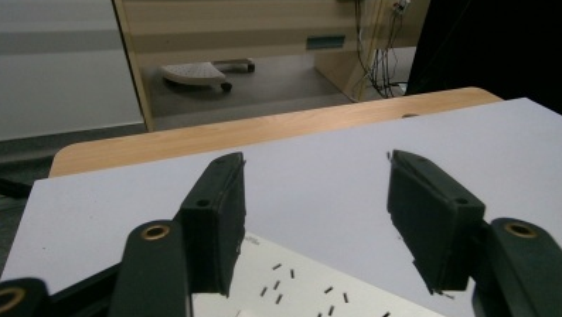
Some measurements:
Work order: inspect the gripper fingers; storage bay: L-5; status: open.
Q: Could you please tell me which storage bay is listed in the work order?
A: L-5
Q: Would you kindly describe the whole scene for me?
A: A black two-fingered gripper is open above a white surface lying on a wood-coloured tabletop. Between the fingers, near the bottom, is a pale flat piece with short dark dashes. Behind the table are wooden furniture panels, some hanging cables and a grey floor.
Q: Need to know the nearer one: pixel <340, 190> or the strip at <329, 290>.
A: the strip at <329, 290>
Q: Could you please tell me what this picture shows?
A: Two black gripper fingers reach over a table covered by a white sheet, with a pale flat piece bearing small dark marks between them.
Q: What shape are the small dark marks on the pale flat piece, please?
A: Short, thin dashes
